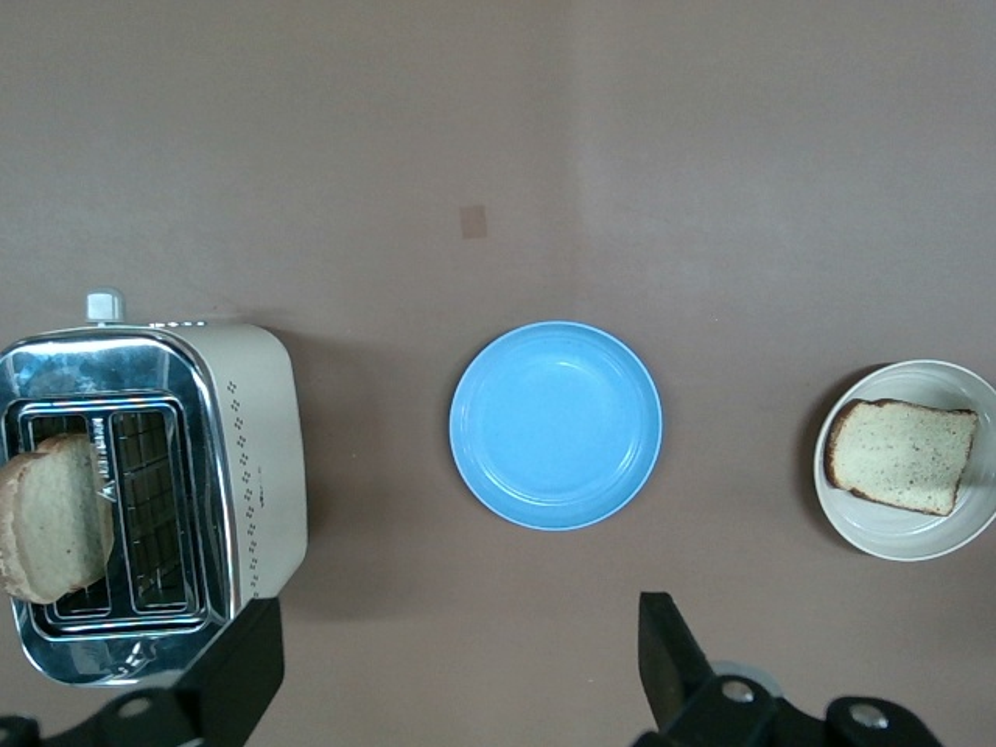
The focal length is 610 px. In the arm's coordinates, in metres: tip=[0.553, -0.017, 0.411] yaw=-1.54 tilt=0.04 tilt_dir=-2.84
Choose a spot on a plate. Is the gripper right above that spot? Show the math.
Plate: at (554, 413)
Spot straight below the gripper: (488, 392)
Gap right in the image ≈ 0.062 m
Gap up in the image ≈ -0.022 m
Image right, in the arm's axes = (cos(yaw), sin(yaw)) = (cos(-1.54), sin(-1.54)) = (0.031, -1.000)
Image up, in the arm's axes = (-sin(yaw), cos(yaw)) = (1.000, 0.031)
Move = gap right × image right + gap up × image up = 0.062 × (0.031, -1.000) + (-0.022) × (1.000, 0.031) = (-0.020, -0.063) m
Goal = tip + move = (0.553, -0.017) + (-0.020, -0.063) = (0.533, -0.080) m
Length of the move = √((-0.020)² + (-0.063)²) = 0.066 m
Lined up (within 0.02 m)? 0.066 ≥ 0.02, so no
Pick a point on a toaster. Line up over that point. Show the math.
Toaster: at (184, 405)
Spot straight below the gripper: (488, 392)
Gap right in the image ≈ -0.197 m
Gap up in the image ≈ 0.022 m, ignoring height (the point only appears below the landing spot because of the viewpoint)
Image right, in the arm's axes = (cos(yaw), sin(yaw)) = (cos(-1.54), sin(-1.54)) = (0.031, -1.000)
Image up, in the arm's axes = (-sin(yaw), cos(yaw)) = (1.000, 0.031)
Move = gap right × image right + gap up × image up = -0.197 × (0.031, -1.000) + 0.022 × (1.000, 0.031) = (0.016, 0.198) m
Goal = tip + move = (0.553, -0.017) + (0.016, 0.198) = (0.569, 0.181) m
Length of the move = √(0.016² + 0.198²) = 0.199 m
Lined up already (within 0.02 m)? 0.199 ≥ 0.02, so no
